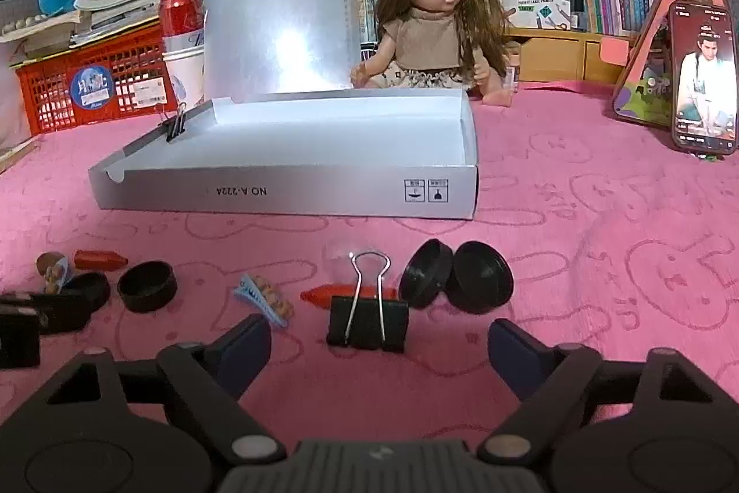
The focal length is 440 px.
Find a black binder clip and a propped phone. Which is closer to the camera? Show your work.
Black binder clip: pixel (360, 323), depth ≈ 17.8 cm
Propped phone: pixel (706, 76), depth ≈ 34.8 cm
Compare the depths: 17.8 < 34.8
Closer to the camera: black binder clip
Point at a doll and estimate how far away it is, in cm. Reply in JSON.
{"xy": [441, 18], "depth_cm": 52.1}
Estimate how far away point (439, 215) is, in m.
0.27
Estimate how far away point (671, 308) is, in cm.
18.1
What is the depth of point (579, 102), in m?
0.54
